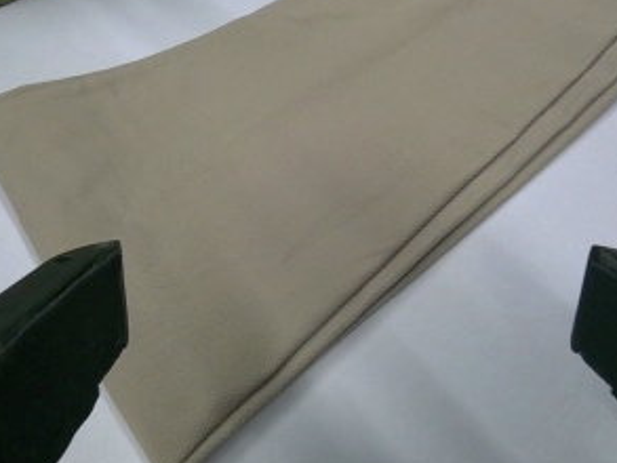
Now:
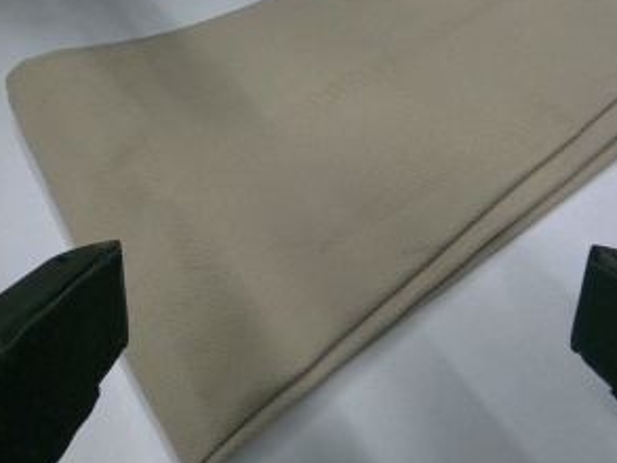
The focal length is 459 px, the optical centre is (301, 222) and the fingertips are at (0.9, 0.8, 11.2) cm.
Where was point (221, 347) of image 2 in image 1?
[190, 358]
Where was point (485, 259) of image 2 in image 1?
[436, 259]
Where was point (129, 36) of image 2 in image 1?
[93, 69]
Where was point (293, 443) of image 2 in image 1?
[262, 444]
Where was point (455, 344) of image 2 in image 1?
[421, 340]
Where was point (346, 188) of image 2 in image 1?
[304, 200]
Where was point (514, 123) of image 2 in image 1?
[458, 131]
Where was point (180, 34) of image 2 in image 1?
[141, 64]
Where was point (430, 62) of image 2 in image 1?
[379, 78]
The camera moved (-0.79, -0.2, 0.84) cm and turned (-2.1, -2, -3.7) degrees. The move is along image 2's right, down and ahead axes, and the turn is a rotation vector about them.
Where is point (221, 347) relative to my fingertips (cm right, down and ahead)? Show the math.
Match in image 1: (190, 358)
Lens distortion: small
Corrected for the turn = (190, 358) rotated by (2.1, 2, 3.7) degrees = (200, 332)
Shift in x = 200 - 221 = -21 px
Pixels from centre = 200 - 301 = -101 px
Depth = (focal length · move right - pixels from centre · move ahead) / shift = (459 · (-0.79) - (-101) · 0.84) / (-21) = (-362.61 - (-84.84)) / (-21) = -277.77 / (-21) = 13.2 cm
Right of the camera = (x - centre x) · depth / focal length = (221 - 301) · 13.2 / 459 = -2.3 cm
Down from the camera = (y - centre y) · depth / focal length = (347 - 222) · 13.2 / 459 = 3.6 cm
From the fingertips = (right, down, depth) - fingertips = (-2.3, 3.6, 13.2) - (0.9, 0.8, 11.2) = (-3.2, 2.8, 2.0) cm
Between the fingers? no
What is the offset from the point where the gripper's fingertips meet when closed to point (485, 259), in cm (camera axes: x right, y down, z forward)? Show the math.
Match in image 1: (436, 259)
Lens distortion: small
Corrected for the turn = (436, 259) rotated by (2.1, 2, 3.7) degrees = (451, 252)
Shift in x = 451 - 485 = -34 px
Pixels from centre = 451 - 301 = 150 px
Depth = (focal length · move right - pixels from centre · move ahead) / shift = (459 · (-0.79) - 150 · 0.84) / (-34) = (-362.61 - 126) / (-34) = -488.61 / (-34) = 14.4 cm
Right of the camera = (x - centre x) · depth / focal length = (485 - 301) · 14.4 / 459 = 5.8 cm
Down from the camera = (y - centre y) · depth / focal length = (259 - 222) · 14.4 / 459 = 1.2 cm
From the fingertips = (right, down, depth) - fingertips = (5.8, 1.2, 14.4) - (0.9, 0.8, 11.2) = (4.9, 0.4, 3.2) cm
Between the fingers? no
